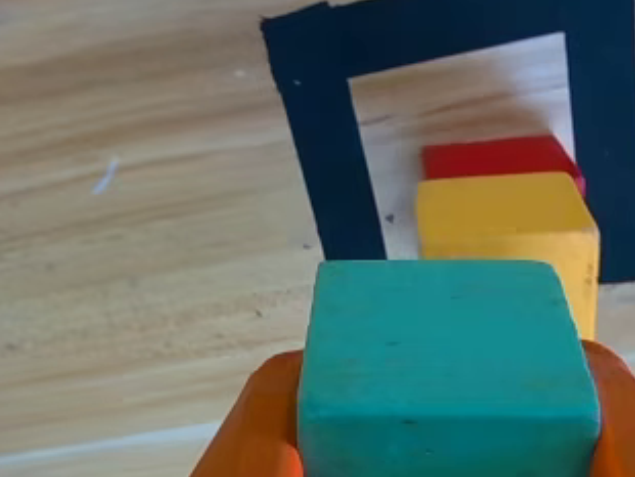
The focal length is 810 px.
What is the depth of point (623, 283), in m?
0.263
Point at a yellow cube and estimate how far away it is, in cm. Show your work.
Location: (519, 218)
Endpoints: (422, 255), (597, 255)
Size in pixels = 597 - 422 = 175 px
True size: about 3.7 cm
Depth = focal length * true size / size in pixels = 810 * 3.7 / 175 = 17.1 cm
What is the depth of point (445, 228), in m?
0.180
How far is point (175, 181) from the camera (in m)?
0.247
